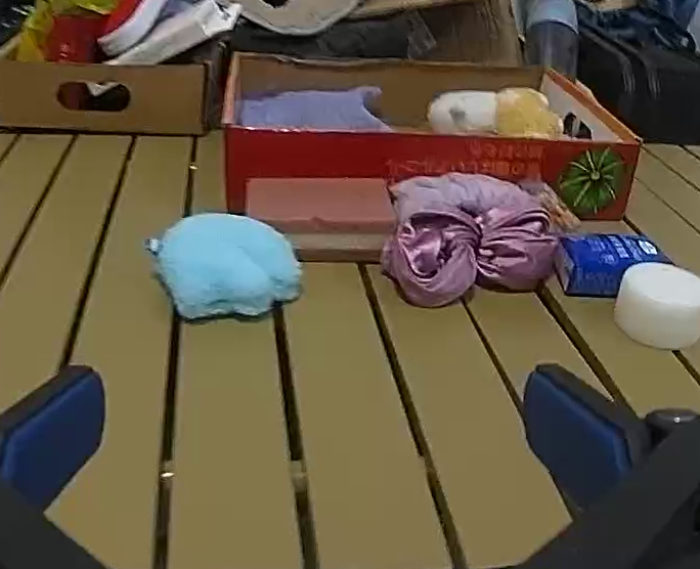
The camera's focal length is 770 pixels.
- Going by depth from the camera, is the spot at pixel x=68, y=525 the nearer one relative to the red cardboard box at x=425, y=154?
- Yes.
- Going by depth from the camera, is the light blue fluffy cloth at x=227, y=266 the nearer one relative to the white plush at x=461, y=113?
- Yes.
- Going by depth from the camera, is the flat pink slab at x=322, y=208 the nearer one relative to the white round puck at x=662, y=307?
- No.
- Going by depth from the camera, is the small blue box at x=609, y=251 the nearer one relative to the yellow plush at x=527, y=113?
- Yes.
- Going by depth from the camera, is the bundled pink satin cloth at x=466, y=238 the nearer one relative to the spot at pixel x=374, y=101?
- Yes.
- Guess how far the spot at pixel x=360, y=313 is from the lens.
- 46.6 centimetres.
